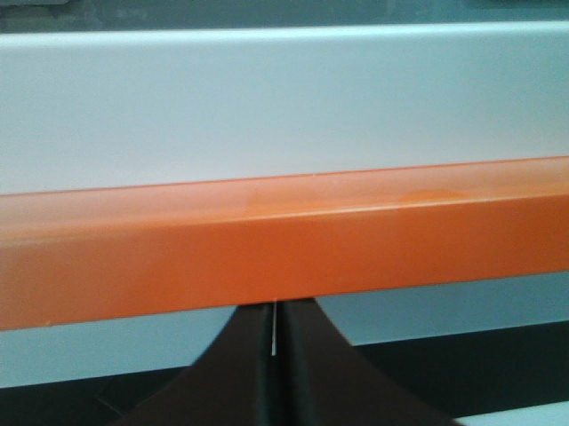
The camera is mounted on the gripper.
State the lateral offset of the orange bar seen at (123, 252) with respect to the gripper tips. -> Close to 1.3 in left.
